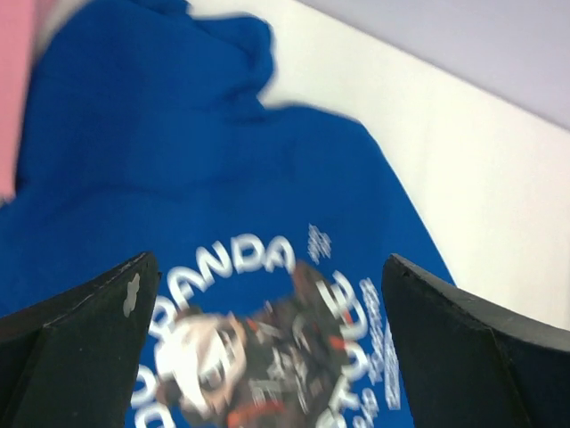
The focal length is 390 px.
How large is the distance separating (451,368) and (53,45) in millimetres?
324

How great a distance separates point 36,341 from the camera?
0.232 feet

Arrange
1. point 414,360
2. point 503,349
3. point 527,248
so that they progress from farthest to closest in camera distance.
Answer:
point 527,248
point 414,360
point 503,349

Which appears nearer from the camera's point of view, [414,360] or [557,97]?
[414,360]

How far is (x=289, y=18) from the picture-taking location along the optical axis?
0.361m

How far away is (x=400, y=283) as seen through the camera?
12.9 centimetres

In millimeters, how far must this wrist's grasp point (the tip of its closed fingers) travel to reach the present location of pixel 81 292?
68

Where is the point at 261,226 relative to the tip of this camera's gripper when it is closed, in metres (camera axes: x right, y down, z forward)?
(-0.014, -0.009, 0.194)

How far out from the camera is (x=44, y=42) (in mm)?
273

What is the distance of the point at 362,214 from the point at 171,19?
0.810ft

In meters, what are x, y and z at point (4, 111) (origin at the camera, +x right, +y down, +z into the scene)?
(-0.185, -0.068, 0.243)

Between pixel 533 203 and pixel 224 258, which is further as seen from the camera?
pixel 533 203

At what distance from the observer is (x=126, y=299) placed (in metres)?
0.115

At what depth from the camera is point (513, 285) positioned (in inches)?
18.95

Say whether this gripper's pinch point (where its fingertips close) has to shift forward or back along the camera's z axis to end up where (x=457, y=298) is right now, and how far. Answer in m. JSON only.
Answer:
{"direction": "back", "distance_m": 0.050}

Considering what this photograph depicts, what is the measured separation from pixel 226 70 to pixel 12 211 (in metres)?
0.200

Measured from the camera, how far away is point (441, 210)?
434 mm

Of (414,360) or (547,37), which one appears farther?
(547,37)

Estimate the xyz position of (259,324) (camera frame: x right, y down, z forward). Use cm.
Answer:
(-2.3, 9.7, 33.9)

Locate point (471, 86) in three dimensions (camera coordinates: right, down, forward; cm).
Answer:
(21.9, -14.9, 46.1)

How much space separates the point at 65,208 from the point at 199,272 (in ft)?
0.374

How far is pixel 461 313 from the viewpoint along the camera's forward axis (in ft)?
0.295

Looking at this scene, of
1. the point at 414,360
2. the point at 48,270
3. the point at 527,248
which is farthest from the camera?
the point at 527,248

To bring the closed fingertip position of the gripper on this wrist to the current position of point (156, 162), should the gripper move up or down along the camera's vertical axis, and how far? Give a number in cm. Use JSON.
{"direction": "up", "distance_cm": 6.1}

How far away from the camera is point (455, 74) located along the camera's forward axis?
17.52 inches

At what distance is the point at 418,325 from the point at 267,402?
268mm
